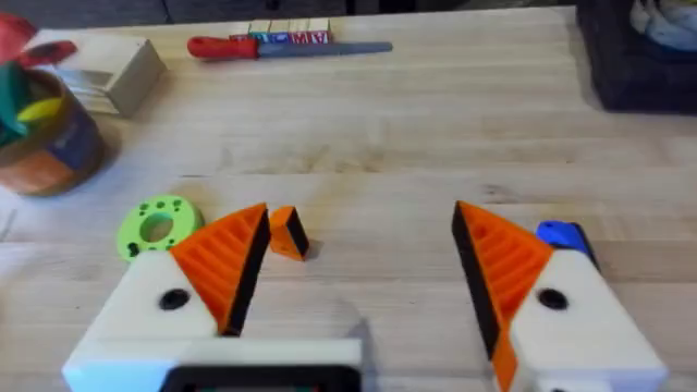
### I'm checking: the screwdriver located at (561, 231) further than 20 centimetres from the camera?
yep

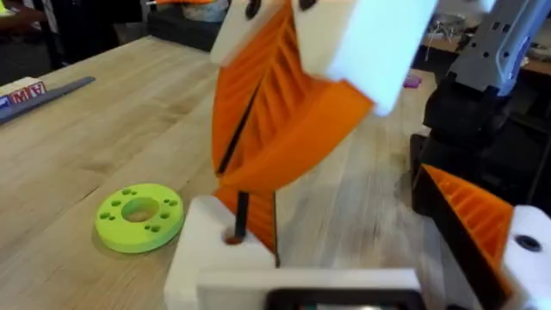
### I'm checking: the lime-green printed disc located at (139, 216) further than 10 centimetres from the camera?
yep

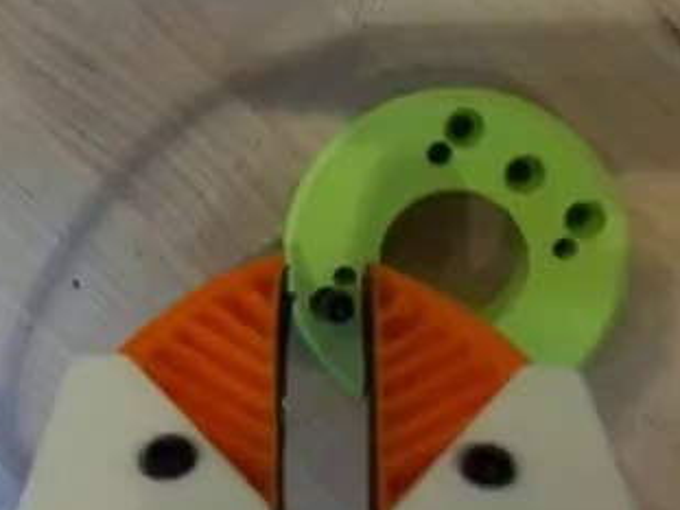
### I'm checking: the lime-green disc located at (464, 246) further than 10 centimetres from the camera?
yep

